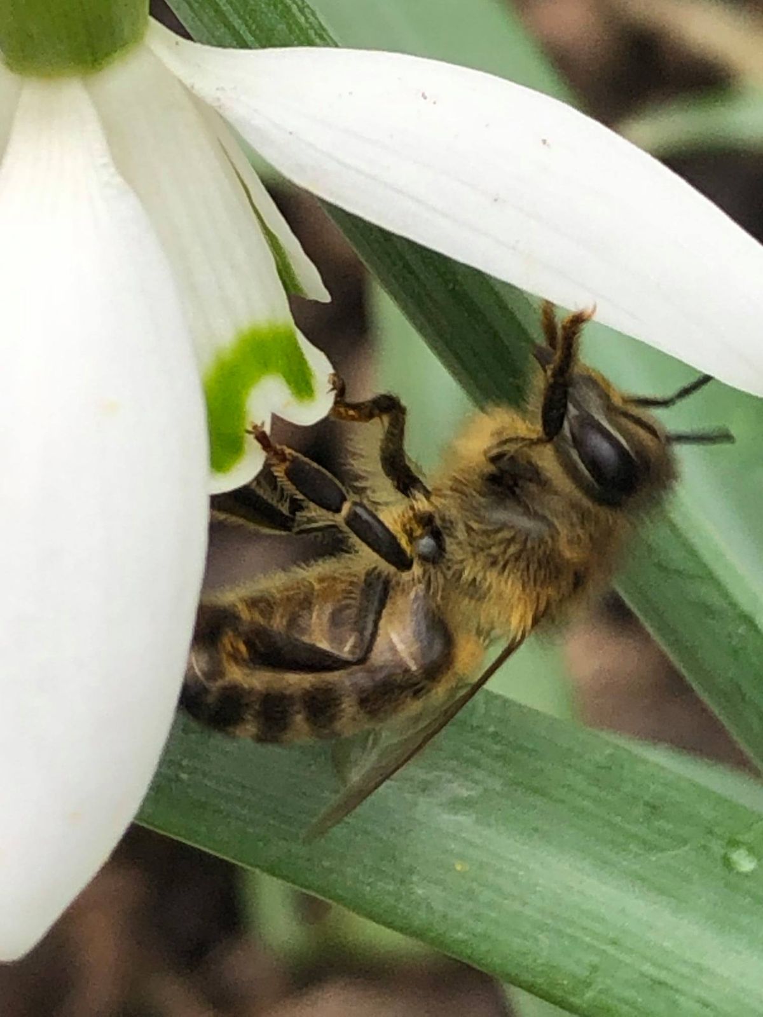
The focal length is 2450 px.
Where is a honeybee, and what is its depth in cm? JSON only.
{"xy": [430, 564], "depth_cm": 5.7}
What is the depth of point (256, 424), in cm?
5.0
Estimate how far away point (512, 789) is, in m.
0.053
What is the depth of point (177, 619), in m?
0.041
